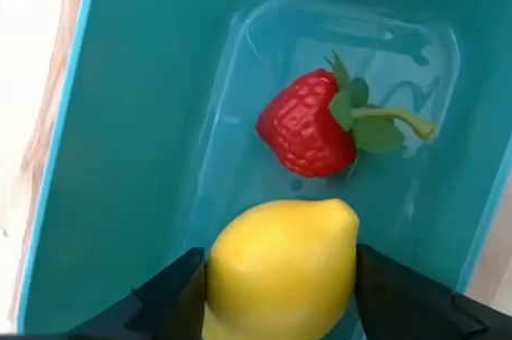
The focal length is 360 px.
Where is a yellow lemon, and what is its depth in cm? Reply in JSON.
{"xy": [281, 269], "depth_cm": 9.2}
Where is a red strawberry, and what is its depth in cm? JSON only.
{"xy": [321, 123], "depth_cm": 10.8}
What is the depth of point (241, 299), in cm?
9.4
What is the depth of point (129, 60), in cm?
10.9
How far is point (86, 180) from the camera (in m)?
0.109
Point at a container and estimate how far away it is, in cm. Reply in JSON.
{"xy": [163, 165], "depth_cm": 13.0}
